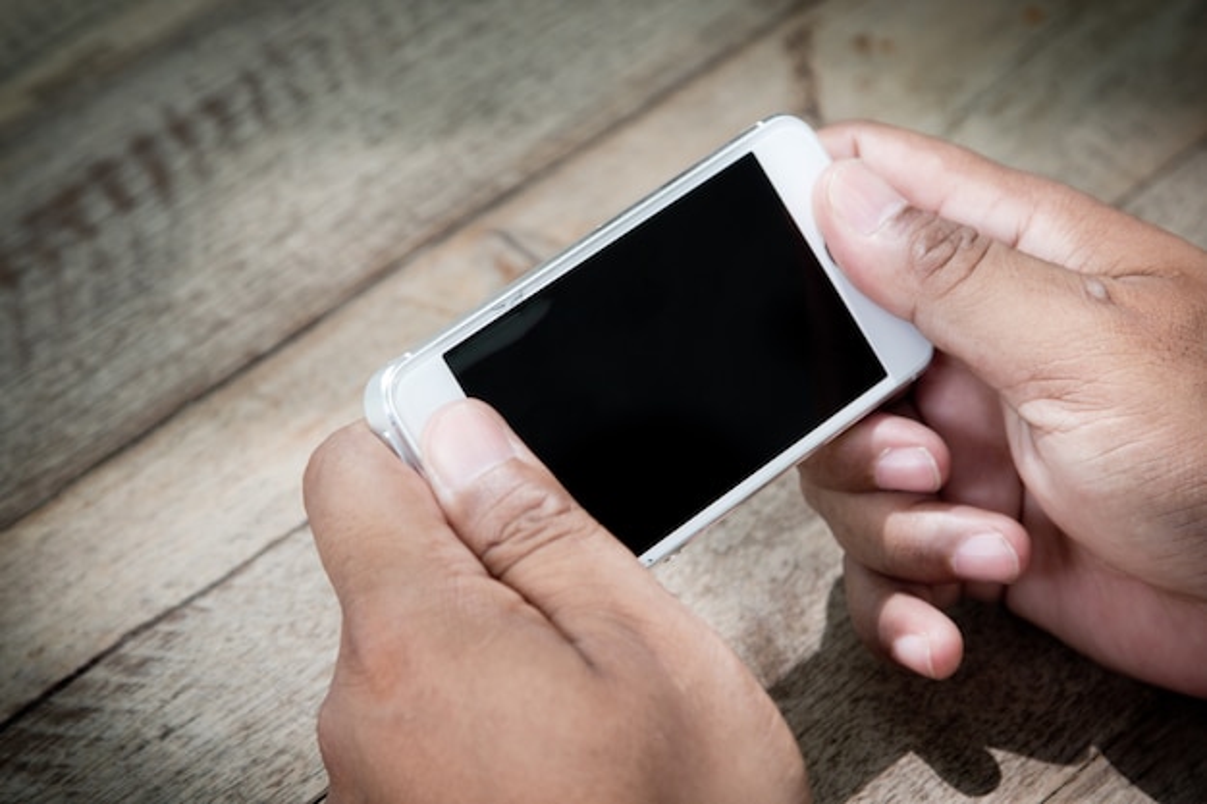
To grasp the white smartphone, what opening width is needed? About 69 millimeters
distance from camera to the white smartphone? About 385 millimeters
